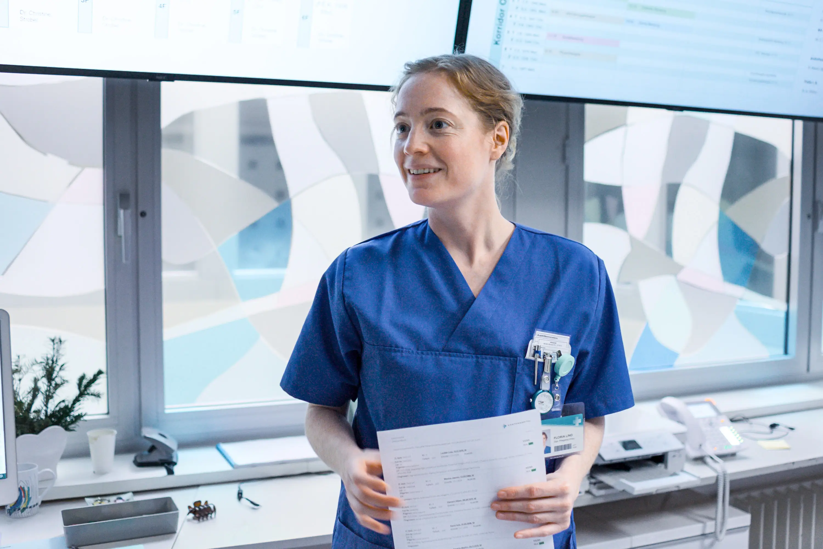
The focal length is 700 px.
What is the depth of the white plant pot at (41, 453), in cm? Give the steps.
Edges: (16, 446), (65, 446)
Real size ≈ 11.9 cm
Size in pixels = 65 - 16 = 49 px
Distance = focal length * real size / size in pixels = 700 * 11.9 / 49 = 170.0 cm
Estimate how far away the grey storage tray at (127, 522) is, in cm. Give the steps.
Edges: (63, 529), (178, 513)
Real size ≈ 25.0 cm
Size in pixels = sqrt((178 - 63)^2 + (529 - 513)^2) = 116 px
Distance = focal length * real size / size in pixels = 700 * 25.0 / 116 = 150.9 cm
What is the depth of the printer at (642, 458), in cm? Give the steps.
Edges: (588, 489), (697, 478)
Real size ≈ 29.1 cm
Size in pixels = sqrt((697 - 588)^2 + (489 - 478)^2) = 110 px
Distance = focal length * real size / size in pixels = 700 * 29.1 / 110 = 185.2 cm
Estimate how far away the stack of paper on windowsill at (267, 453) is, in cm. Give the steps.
Edges: (222, 455), (311, 447)
Real size ≈ 24.8 cm
Size in pixels = sqrt((311 - 222)^2 + (455 - 447)^2) = 89 px
Distance = focal length * real size / size in pixels = 700 * 24.8 / 89 = 195.1 cm
